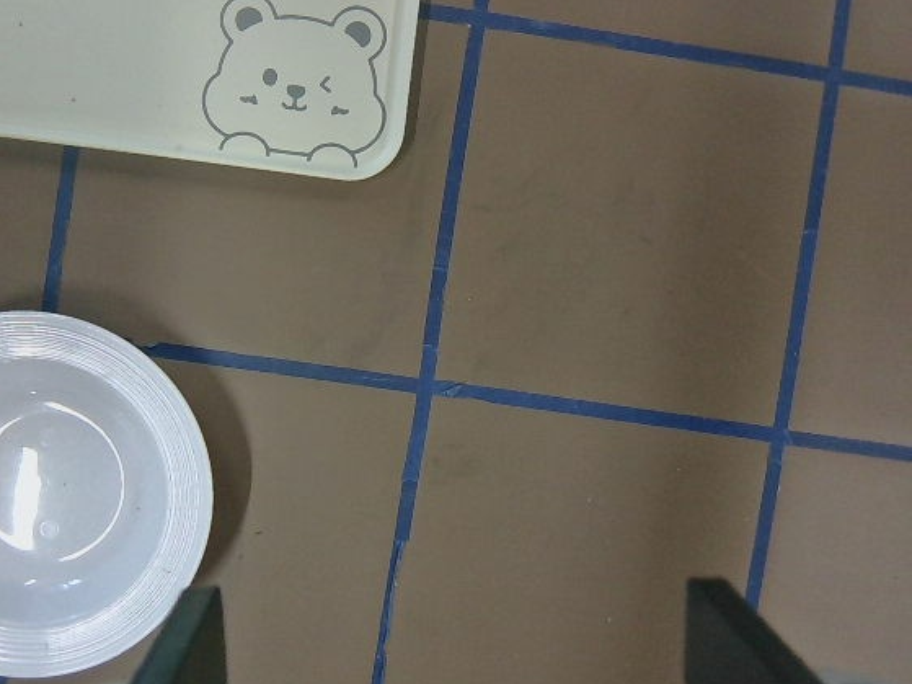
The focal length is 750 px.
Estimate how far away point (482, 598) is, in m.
0.50
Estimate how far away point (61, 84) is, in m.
0.48
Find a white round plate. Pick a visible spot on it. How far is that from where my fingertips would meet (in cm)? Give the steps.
Where the fingertips would meet: pixel (450, 605), depth ~ 16.0 cm
White round plate: pixel (39, 477), depth ~ 48.2 cm
Ahead = object depth - fingertip depth = 48.2 - 16.0 = 32.2 cm
Right of the fingertips ~ -24.1 cm
Down from the fingertips ~ 4.0 cm
Distance = sqrt(ahead**2 + right**2 + down**2) = sqrt(32.2**2 + (-24.1)**2 + 4.0**2) = 40.4 cm
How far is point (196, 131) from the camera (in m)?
0.48
